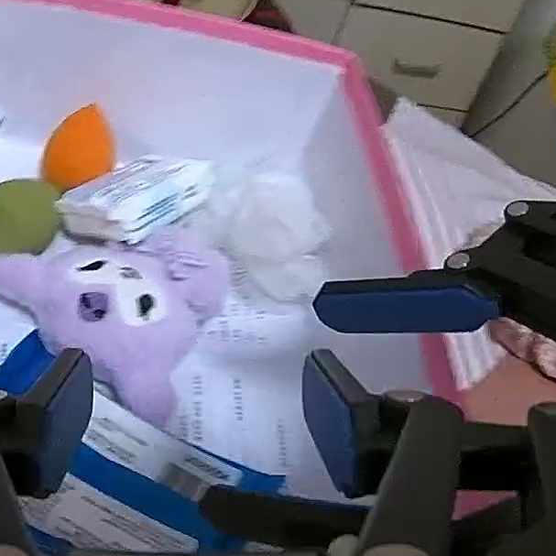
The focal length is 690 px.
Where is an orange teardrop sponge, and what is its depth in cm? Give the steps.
Pixel: (79, 154)
Endpoints: (41, 167), (111, 132)
Apparent size = sqrt((111 - 41)^2 + (167 - 132)^2) = 78 px
Actual size: about 4.1 cm
Distance = focal length * actual size / apparent size = 690 * 4.1 / 78 = 36.3 cm
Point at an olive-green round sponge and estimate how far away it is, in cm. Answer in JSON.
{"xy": [17, 216], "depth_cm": 31.7}
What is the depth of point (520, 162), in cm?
115.4
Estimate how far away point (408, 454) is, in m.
0.08
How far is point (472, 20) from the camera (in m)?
1.13
